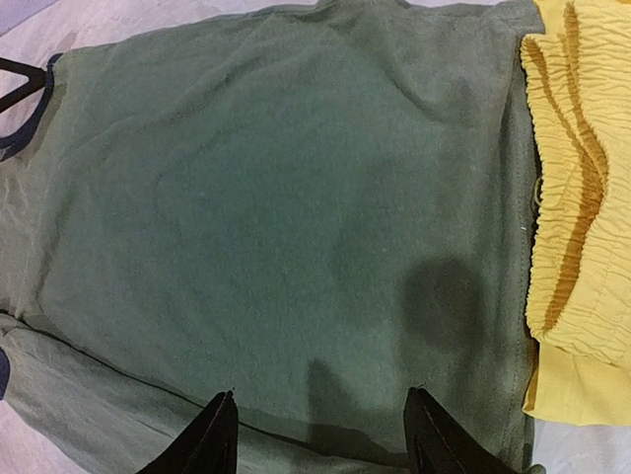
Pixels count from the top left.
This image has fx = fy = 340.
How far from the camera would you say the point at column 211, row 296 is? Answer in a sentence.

The point at column 211, row 296 is at a depth of 18.4 centimetres.

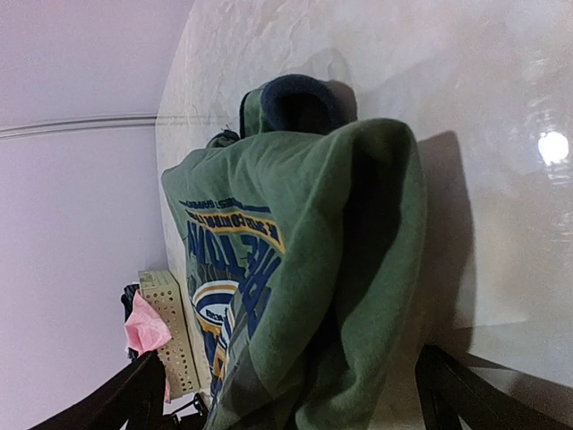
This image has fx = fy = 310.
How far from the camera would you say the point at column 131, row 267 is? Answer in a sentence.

The point at column 131, row 267 is at a depth of 73.8 centimetres.

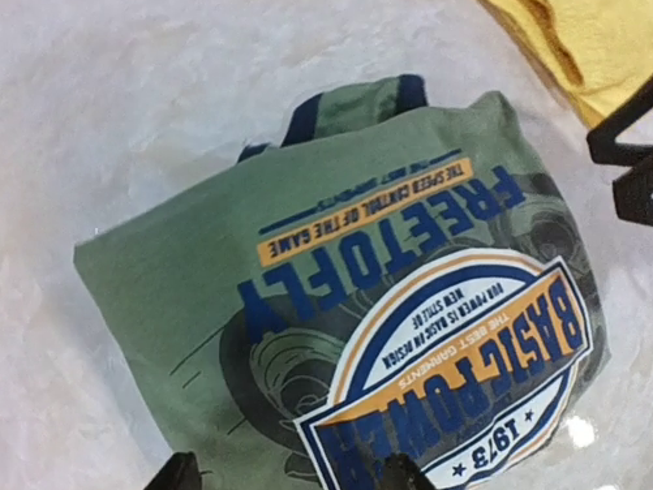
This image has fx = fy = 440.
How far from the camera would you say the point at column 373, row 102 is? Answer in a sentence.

The point at column 373, row 102 is at a depth of 24.4 centimetres.

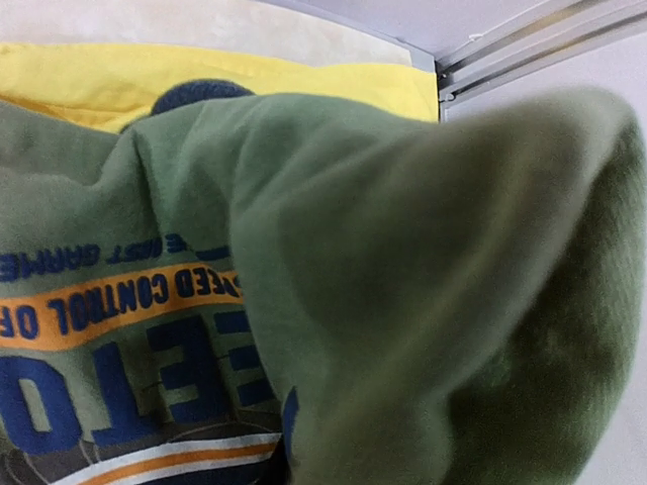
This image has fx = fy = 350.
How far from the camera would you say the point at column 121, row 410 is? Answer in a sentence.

The point at column 121, row 410 is at a depth of 6.2 centimetres.

